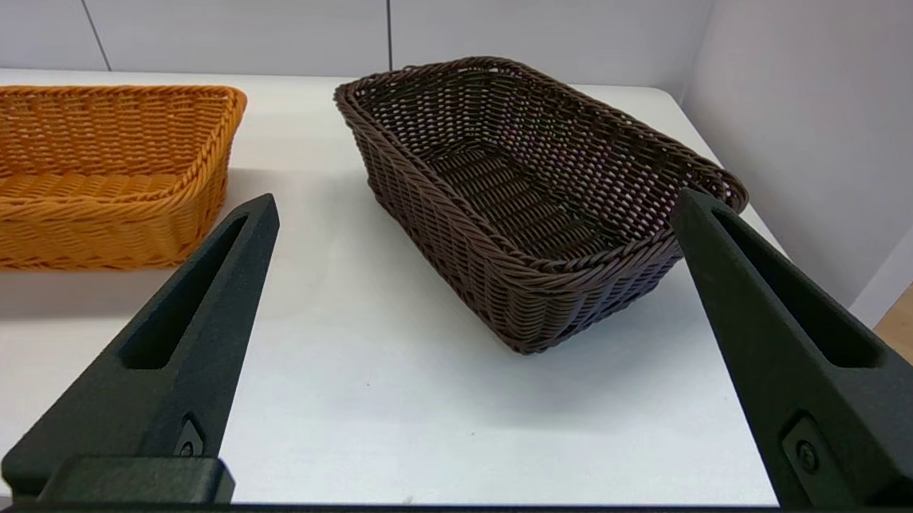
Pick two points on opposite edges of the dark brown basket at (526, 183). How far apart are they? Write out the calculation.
Real size ≈ 19.0 cm
Edges: (422, 252), (595, 99)
Size in the image = √((595 - 422)² + (252 - 99)²) = 231 px
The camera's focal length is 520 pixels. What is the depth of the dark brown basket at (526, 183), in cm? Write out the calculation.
Depth = focal length · real size / size in the image = 520 · 19.0 / 231 = 42.8 cm
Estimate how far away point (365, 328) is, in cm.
34.8
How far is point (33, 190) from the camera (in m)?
0.469
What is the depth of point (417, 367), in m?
0.323
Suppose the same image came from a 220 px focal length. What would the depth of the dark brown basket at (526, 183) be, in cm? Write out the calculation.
Depth = focal length · real size / size in the image = 220 · 19.0 / 231 = 18.1 cm
